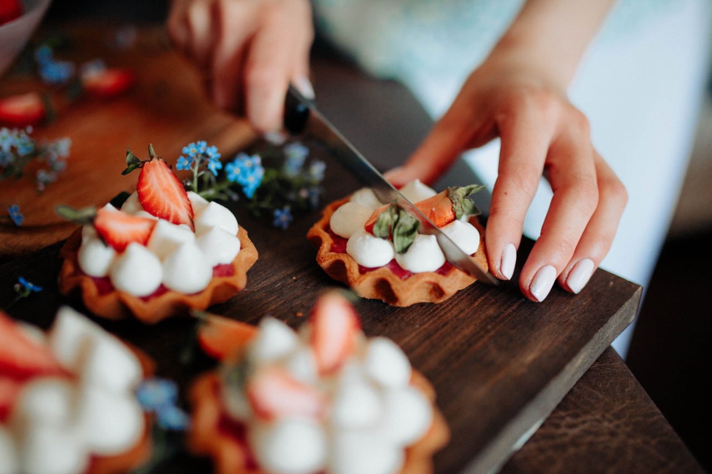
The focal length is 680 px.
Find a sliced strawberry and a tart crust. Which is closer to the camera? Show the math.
Sliced strawberry: at (333, 332), depth ≈ 22.9 cm
Tart crust: at (156, 302), depth ≈ 26.6 cm
Depths: 22.9 < 26.6
Closer to the camera: sliced strawberry
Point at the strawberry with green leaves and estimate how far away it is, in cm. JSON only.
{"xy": [160, 189], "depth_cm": 28.4}
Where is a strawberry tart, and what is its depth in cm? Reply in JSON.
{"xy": [316, 400], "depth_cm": 21.8}
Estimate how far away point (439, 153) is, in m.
0.384
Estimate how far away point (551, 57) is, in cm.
40.7
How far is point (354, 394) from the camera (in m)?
0.217
